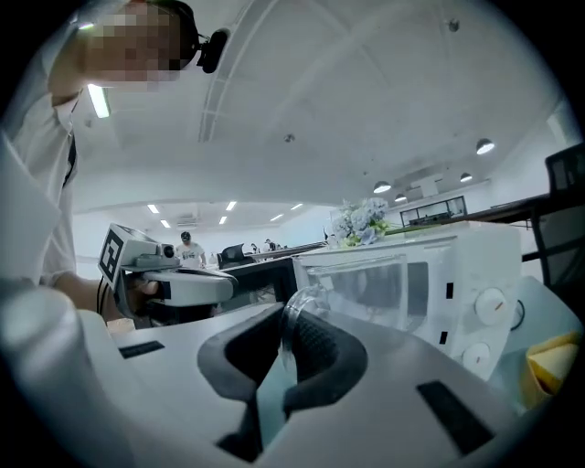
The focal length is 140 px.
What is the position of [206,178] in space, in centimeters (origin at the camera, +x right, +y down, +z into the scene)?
(-159.2, -101.2, 221.3)

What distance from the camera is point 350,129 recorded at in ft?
8.328

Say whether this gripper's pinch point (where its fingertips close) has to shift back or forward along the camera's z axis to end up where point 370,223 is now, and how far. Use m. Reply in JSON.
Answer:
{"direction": "forward", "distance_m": 0.126}

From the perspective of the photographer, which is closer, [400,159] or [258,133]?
[258,133]

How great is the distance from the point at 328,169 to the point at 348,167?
642 mm

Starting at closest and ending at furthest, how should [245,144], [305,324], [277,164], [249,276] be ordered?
[305,324] → [249,276] → [245,144] → [277,164]

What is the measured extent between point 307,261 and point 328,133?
3348 mm

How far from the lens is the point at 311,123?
2376 mm

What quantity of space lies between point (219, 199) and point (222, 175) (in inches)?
19.32

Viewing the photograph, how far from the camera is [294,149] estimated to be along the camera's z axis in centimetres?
294.0

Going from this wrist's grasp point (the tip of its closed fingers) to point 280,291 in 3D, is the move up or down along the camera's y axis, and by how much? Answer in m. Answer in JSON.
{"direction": "down", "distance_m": 0.100}

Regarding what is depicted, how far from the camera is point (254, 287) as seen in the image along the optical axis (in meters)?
0.318

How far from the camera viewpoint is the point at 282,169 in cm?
308.5

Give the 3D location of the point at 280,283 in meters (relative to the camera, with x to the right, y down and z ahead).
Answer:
(-0.032, 0.133, 0.349)

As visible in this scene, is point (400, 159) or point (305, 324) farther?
point (400, 159)

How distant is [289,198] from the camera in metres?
3.363

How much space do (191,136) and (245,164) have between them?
1.174 m

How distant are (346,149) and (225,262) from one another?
3.684 metres

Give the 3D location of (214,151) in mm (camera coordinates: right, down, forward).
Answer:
(-1504, -1587, 2227)

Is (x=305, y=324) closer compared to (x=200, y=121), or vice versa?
(x=305, y=324)

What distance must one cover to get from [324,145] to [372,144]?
4.437 feet

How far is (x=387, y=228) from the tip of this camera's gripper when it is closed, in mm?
221

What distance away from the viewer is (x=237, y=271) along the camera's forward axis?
29.6cm

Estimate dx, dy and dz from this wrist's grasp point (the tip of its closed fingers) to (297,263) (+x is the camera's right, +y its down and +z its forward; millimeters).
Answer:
(21, 28, 256)

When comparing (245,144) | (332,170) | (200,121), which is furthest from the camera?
(332,170)

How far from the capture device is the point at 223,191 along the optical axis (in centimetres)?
243.4

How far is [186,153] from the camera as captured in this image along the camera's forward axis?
1.944 meters
